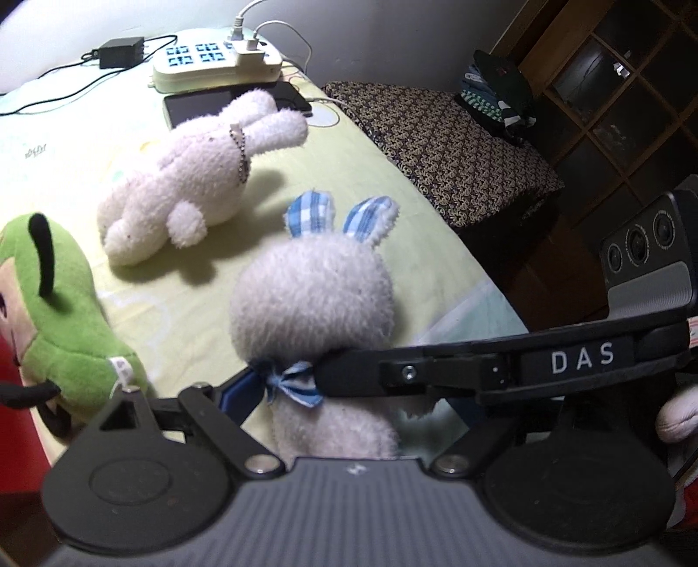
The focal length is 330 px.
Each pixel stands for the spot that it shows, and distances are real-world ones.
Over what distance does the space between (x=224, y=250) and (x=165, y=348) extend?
8.3cm

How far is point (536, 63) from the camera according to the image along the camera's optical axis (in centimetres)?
87.6

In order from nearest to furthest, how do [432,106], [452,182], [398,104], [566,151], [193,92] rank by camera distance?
[193,92] → [452,182] → [398,104] → [432,106] → [566,151]

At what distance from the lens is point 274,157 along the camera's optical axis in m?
0.284

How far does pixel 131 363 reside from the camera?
130 mm

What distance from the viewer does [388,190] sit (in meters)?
0.317

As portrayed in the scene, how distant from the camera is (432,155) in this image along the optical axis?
631mm

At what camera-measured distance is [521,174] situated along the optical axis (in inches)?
31.02

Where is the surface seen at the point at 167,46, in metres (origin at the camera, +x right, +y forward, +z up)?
(-0.295, 0.325, 0.375)

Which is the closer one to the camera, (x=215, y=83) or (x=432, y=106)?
(x=215, y=83)

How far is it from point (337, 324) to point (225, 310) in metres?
0.113

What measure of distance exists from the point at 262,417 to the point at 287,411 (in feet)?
0.201

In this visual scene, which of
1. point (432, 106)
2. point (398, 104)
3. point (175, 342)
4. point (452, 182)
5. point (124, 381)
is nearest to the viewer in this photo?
point (124, 381)

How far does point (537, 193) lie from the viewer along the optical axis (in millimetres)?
825

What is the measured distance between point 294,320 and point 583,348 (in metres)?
0.097

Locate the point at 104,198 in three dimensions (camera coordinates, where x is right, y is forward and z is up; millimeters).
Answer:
(-177, 166, 63)

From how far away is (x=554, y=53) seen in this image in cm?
80.0

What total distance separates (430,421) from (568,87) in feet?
4.243

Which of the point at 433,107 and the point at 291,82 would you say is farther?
the point at 433,107

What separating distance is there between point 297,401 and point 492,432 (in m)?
0.079

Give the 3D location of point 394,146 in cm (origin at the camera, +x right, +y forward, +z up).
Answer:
(6.9, 59.6, 28.2)

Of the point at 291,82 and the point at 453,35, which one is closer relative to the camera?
the point at 291,82

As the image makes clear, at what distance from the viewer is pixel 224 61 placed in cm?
29.2
